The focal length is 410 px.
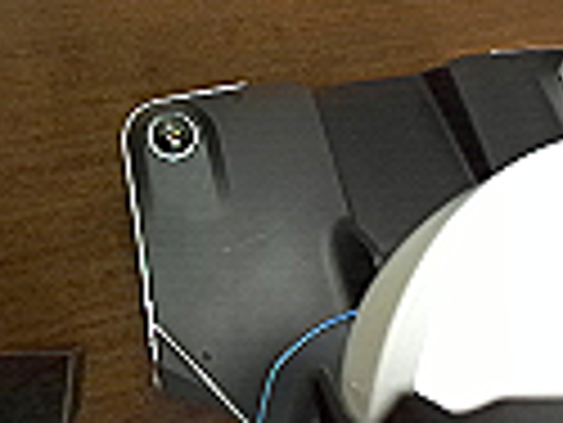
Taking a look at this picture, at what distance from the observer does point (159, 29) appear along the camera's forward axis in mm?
734

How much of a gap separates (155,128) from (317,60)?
406mm

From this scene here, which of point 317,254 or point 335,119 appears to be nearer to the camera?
point 317,254

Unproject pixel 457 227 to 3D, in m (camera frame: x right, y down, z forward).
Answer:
(0.055, 0.005, 0.129)

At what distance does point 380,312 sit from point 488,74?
20.63 inches

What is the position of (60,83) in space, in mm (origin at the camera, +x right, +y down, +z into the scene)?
(-368, -215, 676)

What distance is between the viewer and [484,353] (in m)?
0.147

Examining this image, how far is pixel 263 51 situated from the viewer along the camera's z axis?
74.2 cm

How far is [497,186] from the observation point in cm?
13.4

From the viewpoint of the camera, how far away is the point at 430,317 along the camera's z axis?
13.6 centimetres

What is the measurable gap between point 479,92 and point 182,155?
1.272 ft

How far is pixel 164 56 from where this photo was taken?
72.6cm

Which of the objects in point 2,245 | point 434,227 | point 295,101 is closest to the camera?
point 434,227

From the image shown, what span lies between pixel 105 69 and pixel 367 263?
0.564m

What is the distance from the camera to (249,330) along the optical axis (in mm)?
403

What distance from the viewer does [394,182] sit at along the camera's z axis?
1.679ft

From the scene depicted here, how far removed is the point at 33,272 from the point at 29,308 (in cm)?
5.9

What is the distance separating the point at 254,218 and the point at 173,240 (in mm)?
88

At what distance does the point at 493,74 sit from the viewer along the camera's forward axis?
0.547 meters

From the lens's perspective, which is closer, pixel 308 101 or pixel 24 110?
pixel 308 101

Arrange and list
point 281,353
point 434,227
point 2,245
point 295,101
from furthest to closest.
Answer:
point 2,245 → point 295,101 → point 281,353 → point 434,227

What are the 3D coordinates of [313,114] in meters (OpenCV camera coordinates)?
(0.038, -0.116, 0.489)

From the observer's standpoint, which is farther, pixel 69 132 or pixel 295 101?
pixel 69 132
